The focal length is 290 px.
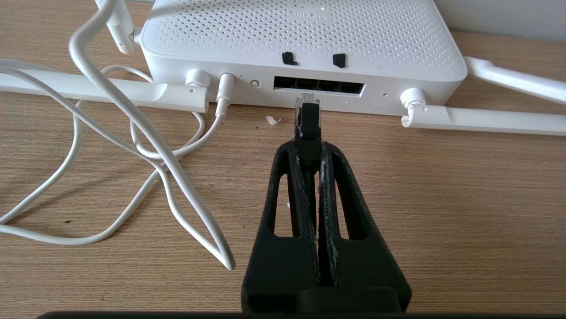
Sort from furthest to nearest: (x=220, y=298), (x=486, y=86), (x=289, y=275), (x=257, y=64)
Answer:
(x=486, y=86), (x=257, y=64), (x=220, y=298), (x=289, y=275)

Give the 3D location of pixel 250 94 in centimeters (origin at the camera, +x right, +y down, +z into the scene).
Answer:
(-2.0, -4.5, 18.3)

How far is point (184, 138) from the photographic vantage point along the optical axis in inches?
6.91

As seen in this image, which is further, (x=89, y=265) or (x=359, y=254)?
(x=89, y=265)

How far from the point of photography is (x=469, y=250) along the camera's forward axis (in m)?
0.151

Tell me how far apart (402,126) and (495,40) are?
182 millimetres

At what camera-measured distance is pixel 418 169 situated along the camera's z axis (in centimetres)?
17.8

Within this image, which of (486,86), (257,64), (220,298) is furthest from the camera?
(486,86)

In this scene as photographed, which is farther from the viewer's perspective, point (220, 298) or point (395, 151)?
point (395, 151)

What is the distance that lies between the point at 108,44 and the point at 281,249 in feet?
0.708

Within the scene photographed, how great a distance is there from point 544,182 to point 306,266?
19.4 centimetres

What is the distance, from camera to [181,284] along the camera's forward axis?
0.431 feet

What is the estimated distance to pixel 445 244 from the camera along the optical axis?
15.2 centimetres

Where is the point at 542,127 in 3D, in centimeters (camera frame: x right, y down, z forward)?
(16.3, -2.3, 17.8)

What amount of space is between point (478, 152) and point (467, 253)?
75 millimetres

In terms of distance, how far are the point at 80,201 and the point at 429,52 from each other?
0.723 feet

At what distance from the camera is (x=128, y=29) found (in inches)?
6.92

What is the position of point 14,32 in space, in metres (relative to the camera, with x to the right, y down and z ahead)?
(-0.200, -0.098, 0.215)

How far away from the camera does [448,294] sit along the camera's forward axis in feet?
0.453

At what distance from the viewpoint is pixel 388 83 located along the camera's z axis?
17.5 centimetres

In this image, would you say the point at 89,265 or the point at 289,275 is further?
the point at 89,265

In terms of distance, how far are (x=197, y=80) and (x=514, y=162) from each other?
0.687ft

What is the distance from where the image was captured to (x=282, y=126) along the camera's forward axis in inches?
7.36
